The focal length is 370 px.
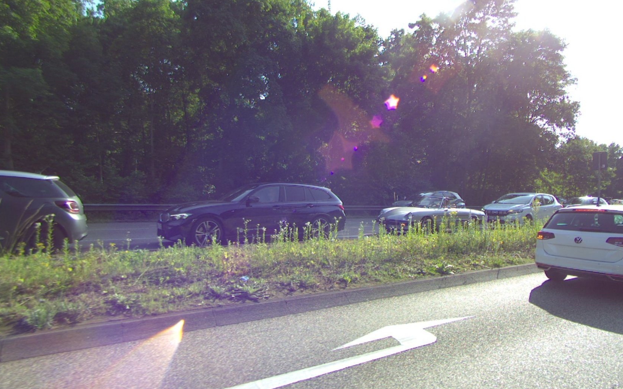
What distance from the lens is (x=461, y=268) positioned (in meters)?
7.32

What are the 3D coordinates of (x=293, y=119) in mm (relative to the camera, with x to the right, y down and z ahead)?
(-1184, -4678, 24148)

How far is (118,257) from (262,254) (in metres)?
2.28

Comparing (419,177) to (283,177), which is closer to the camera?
(283,177)

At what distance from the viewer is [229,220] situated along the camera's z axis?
790 centimetres

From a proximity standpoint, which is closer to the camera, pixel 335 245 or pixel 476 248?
pixel 335 245

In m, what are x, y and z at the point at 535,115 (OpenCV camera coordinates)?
(22.71, -7.72, 38.09)

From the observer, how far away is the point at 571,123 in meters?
40.6

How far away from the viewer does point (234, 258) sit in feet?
20.3

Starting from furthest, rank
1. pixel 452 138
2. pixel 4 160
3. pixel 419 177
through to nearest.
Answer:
pixel 452 138
pixel 419 177
pixel 4 160

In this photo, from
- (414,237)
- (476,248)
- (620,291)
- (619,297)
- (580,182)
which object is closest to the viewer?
(619,297)

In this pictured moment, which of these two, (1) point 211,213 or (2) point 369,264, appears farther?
(1) point 211,213

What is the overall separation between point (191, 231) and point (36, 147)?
17.5 meters

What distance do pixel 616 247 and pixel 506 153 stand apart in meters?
37.9

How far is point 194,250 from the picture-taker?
614 centimetres

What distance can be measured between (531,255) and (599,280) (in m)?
0.95

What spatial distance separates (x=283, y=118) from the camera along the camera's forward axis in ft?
71.7

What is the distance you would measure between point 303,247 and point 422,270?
2241mm

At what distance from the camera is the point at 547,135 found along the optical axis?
3790 cm

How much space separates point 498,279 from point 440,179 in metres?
29.3

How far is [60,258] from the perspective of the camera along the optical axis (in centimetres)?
478

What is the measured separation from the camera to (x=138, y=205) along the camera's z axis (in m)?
17.0

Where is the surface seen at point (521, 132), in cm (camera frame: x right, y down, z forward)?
(1704, -478, 3037)
